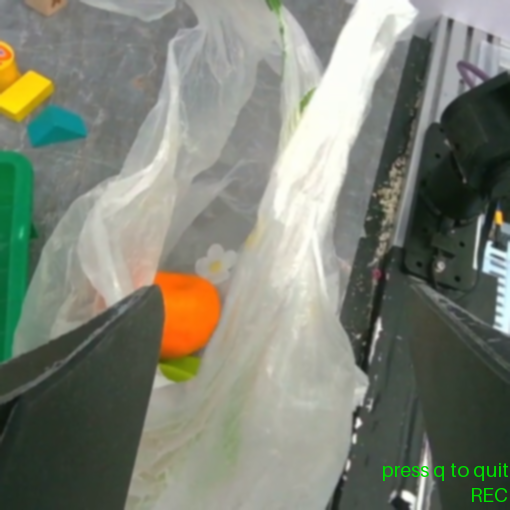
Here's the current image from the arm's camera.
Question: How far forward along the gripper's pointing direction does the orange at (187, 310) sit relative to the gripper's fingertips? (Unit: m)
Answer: 0.104 m.

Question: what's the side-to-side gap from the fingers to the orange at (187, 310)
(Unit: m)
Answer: 0.070 m to the left.

